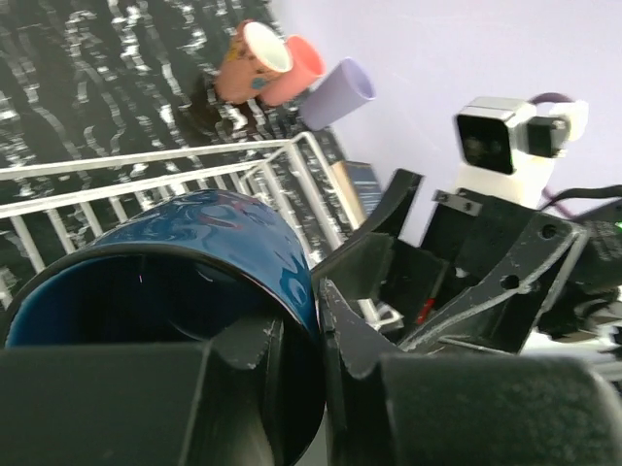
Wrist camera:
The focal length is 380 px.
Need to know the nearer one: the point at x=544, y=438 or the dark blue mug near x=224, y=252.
the point at x=544, y=438
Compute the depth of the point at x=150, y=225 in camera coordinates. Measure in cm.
Roughly 10.5 cm.
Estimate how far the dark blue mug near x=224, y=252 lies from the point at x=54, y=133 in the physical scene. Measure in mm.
Around 388 mm.
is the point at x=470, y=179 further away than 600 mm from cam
no
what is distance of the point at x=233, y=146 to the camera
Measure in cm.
40.4 cm, roughly.
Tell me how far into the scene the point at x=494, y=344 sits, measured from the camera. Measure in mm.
209 mm.
